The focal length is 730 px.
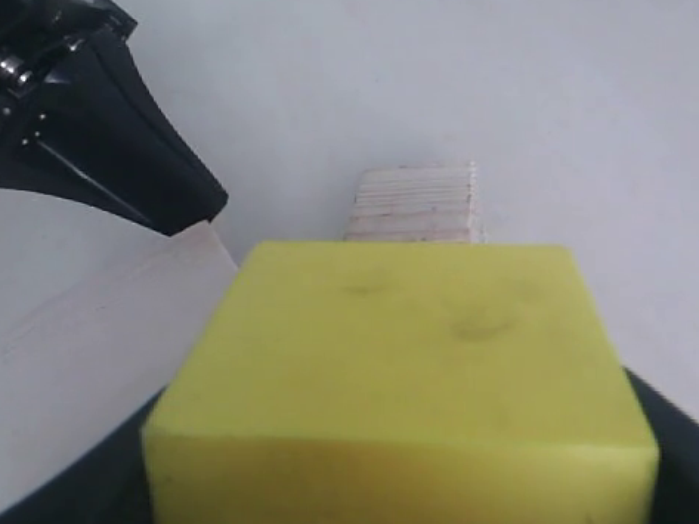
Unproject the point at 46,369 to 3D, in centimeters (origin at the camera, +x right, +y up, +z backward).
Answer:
(-13.9, -4.9, -35.1)

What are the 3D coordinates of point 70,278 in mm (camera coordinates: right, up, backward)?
(-148, -8, -399)

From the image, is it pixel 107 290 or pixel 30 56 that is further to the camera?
pixel 107 290

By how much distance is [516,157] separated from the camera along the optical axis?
14.82 inches

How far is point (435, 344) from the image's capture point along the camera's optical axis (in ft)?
0.313

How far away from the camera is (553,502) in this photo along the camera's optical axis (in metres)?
0.080

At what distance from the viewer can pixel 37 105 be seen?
249 millimetres

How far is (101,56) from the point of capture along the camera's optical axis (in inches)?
10.14

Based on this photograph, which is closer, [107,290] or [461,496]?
[461,496]

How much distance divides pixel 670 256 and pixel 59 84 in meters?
0.244

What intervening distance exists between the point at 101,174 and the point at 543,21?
1.065 ft

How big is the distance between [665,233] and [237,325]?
0.850 ft

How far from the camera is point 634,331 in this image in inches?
10.98

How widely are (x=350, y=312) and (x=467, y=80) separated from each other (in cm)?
36.5

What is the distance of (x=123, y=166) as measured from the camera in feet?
0.883

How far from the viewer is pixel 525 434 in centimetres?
7.9

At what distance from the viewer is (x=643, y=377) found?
0.264m

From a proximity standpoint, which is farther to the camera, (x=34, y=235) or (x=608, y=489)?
(x=34, y=235)

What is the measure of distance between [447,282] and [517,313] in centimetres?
1.3

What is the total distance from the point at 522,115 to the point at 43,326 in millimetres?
274

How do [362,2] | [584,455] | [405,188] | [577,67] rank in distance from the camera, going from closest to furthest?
[584,455], [405,188], [577,67], [362,2]

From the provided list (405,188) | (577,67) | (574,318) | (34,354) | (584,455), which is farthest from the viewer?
(577,67)

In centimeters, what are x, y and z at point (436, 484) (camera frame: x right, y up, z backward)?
(0.9, -2.4, -8.0)
